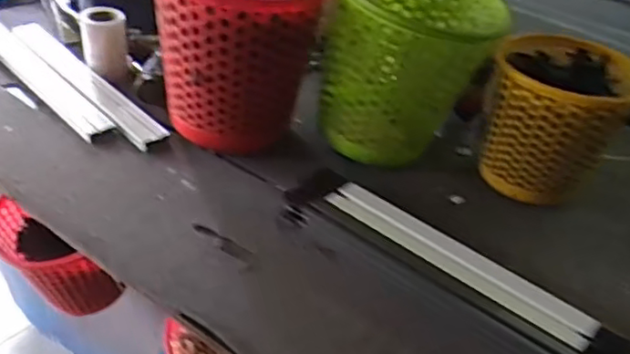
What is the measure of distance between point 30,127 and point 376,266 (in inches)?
23.84

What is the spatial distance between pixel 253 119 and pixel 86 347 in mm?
1074

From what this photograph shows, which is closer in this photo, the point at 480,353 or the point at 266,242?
the point at 480,353

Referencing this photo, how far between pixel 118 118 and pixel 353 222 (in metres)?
0.447

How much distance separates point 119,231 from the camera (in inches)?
32.01

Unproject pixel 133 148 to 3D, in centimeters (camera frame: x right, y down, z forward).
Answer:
(-28.0, -4.3, 95.4)

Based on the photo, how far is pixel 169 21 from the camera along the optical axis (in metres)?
0.867

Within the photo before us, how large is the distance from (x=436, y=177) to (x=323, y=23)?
0.301 m

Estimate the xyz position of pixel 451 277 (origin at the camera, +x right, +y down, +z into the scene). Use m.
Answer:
(0.165, 0.123, 0.748)

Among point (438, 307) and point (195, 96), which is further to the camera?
point (195, 96)

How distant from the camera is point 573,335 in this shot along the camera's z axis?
68.3 cm

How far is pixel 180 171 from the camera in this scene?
3.039 feet

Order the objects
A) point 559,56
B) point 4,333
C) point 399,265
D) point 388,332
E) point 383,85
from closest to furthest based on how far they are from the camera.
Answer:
point 388,332 → point 399,265 → point 383,85 → point 559,56 → point 4,333

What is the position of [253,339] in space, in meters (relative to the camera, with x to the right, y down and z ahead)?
(-0.068, 0.180, 0.668)

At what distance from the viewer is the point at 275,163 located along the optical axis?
98.2 cm

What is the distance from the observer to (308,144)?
3.396 feet

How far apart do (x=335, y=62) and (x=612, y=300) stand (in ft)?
1.638

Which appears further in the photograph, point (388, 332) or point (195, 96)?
point (195, 96)

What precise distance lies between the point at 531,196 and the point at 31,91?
0.852 metres

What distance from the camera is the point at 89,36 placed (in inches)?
43.99

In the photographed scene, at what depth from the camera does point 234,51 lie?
84.9 centimetres

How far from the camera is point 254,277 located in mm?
747

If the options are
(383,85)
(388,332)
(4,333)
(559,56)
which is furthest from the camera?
(4,333)
